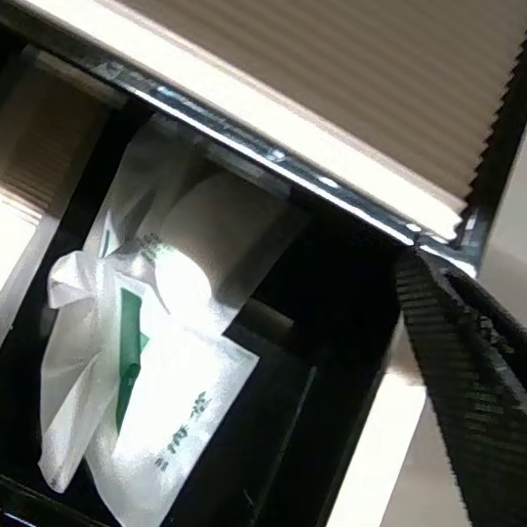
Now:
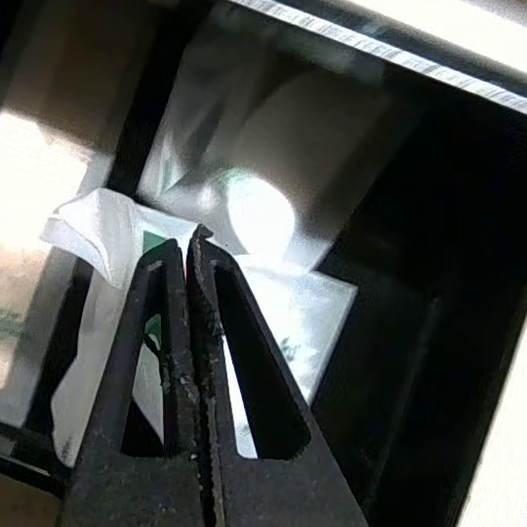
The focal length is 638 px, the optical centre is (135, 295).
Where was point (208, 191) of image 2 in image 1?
[140, 260]
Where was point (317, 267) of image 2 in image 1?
[225, 333]
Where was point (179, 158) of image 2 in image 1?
[117, 230]
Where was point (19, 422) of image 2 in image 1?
out of view
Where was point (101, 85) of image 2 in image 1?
[55, 160]
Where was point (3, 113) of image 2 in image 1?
out of view
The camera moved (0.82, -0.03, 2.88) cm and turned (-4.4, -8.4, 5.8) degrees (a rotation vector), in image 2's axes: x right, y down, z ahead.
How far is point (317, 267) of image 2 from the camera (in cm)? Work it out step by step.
Match in image 1: (225, 333)
Lens distortion: small
Without the rotation = (225, 333) rotated by (4.4, 8.4, -5.8) degrees = (324, 270)
Shift in x = 324 - 317 = 7 px, too small to triangulate
Depth by eye ≈ 17.5 cm
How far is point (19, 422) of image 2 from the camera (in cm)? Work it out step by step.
Match in image 1: out of view, so can't triangulate
Depth by eye ≈ 16.7 cm
